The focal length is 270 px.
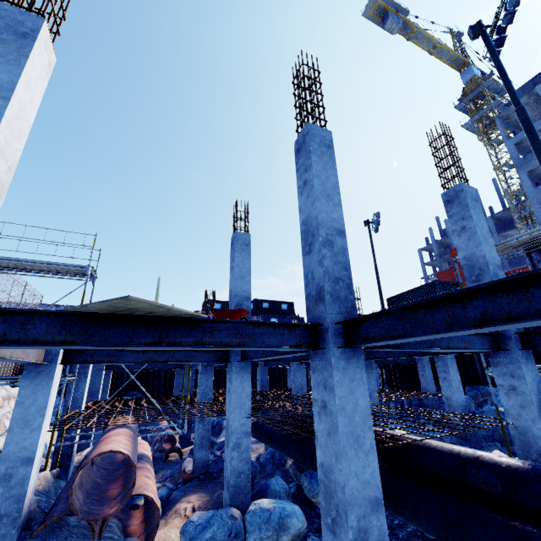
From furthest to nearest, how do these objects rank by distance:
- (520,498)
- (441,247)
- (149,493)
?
1. (441,247)
2. (149,493)
3. (520,498)

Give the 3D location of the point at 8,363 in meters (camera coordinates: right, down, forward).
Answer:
(-16.97, 6.06, 17.55)

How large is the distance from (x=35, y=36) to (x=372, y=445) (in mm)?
7352

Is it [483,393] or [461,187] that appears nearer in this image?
[461,187]

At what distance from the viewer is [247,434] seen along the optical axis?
306 inches

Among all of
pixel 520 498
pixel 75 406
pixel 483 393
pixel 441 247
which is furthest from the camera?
pixel 441 247

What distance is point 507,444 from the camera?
8.15 meters

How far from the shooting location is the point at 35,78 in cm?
382

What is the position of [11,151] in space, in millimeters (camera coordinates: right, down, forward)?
(-3337, -1530, 3484)

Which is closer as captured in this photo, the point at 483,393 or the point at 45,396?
the point at 45,396

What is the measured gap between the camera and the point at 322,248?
182 inches

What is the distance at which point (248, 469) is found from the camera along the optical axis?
24.6ft

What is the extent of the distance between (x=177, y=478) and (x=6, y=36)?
45.8 feet

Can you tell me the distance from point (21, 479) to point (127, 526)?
350 centimetres

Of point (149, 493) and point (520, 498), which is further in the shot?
point (149, 493)

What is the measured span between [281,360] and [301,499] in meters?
3.87

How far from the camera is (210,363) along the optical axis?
12.1m

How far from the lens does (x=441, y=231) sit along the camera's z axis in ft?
220

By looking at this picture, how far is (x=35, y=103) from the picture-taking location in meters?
3.91

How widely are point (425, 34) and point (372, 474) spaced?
6267 centimetres

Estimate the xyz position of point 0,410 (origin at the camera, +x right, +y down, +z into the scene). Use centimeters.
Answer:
(-1424, 738, 1427)

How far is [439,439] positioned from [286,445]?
357 inches

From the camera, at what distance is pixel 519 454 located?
18.9 feet
